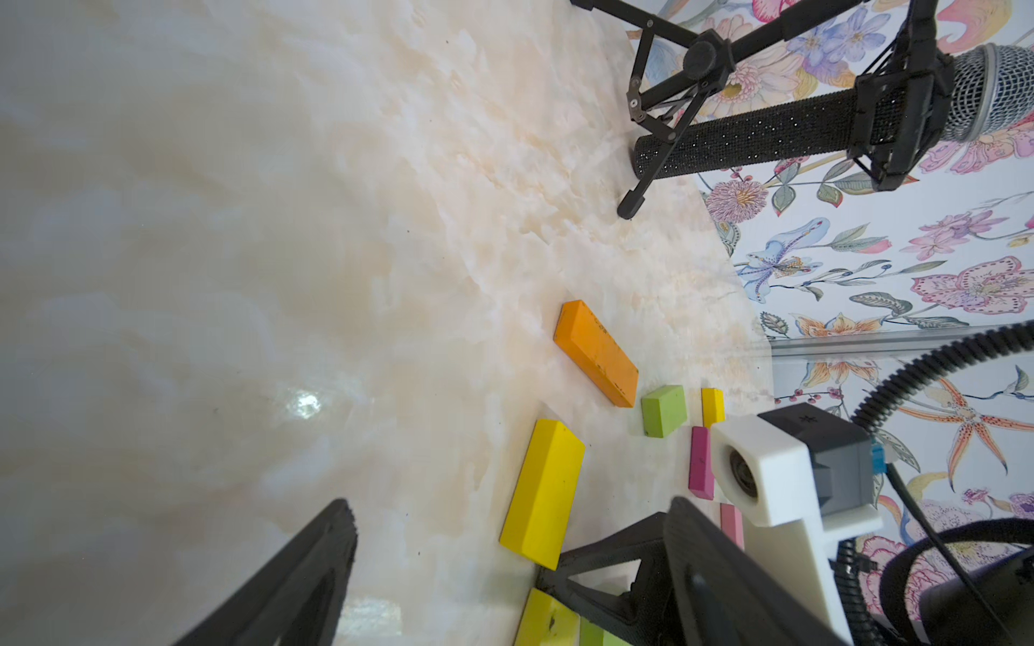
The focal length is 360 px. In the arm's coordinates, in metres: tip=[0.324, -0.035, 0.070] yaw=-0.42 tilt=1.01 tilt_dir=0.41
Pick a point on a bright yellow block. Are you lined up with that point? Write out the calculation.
Bright yellow block: pixel (542, 494)
Spot straight below the gripper: (392, 484)
Error right in the picture ≈ 0.072 m
Error up in the picture ≈ -0.014 m
Picture right, in the arm's axes = (cos(yaw), sin(yaw)) = (cos(-0.42), sin(-0.42)) = (0.913, -0.408)
Picture up, in the arm's axes = (-sin(yaw), cos(yaw)) = (0.408, 0.913)
Move = error right × picture right + error up × picture up = 0.072 × (0.913, -0.408) + (-0.014) × (0.408, 0.913) = (0.060, -0.042) m
New position = tip + move = (0.324, -0.035) + (0.060, -0.042) = (0.384, -0.077) m
Distance to move = √(0.060² + (-0.042)²) = 0.073 m
Lined up (within 0.02 m)? 0.073 ≥ 0.02, so no
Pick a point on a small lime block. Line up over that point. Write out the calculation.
Small lime block: pixel (663, 412)
Spot straight below the gripper: (392, 484)
Error right in the picture ≈ 0.227 m
Error up in the picture ≈ 0.017 m
Picture right, in the arm's axes = (cos(yaw), sin(yaw)) = (cos(-0.42), sin(-0.42)) = (0.913, -0.408)
Picture up, in the arm's axes = (-sin(yaw), cos(yaw)) = (0.408, 0.913)
Move = error right × picture right + error up × picture up = 0.227 × (0.913, -0.408) + 0.017 × (0.408, 0.913) = (0.214, -0.077) m
New position = tip + move = (0.324, -0.035) + (0.214, -0.077) = (0.538, -0.112) m
Distance to move = √(0.214² + (-0.077)²) = 0.227 m
Lined up before moving (within 0.02 m)? 0.227 ≥ 0.02, so no
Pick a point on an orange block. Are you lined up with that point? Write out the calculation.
Orange block: pixel (597, 354)
Spot straight below the gripper: (392, 484)
Error right in the picture ≈ 0.128 m
Error up in the picture ≈ 0.054 m
Picture right, in the arm's axes = (cos(yaw), sin(yaw)) = (cos(-0.42), sin(-0.42)) = (0.913, -0.408)
Picture up, in the arm's axes = (-sin(yaw), cos(yaw)) = (0.408, 0.913)
Move = error right × picture right + error up × picture up = 0.128 × (0.913, -0.408) + 0.054 × (0.408, 0.913) = (0.139, -0.003) m
New position = tip + move = (0.324, -0.035) + (0.139, -0.003) = (0.463, -0.038) m
Distance to move = √(0.139² + (-0.003)²) = 0.139 m
Lined up (within 0.02 m)? 0.139 ≥ 0.02, so no
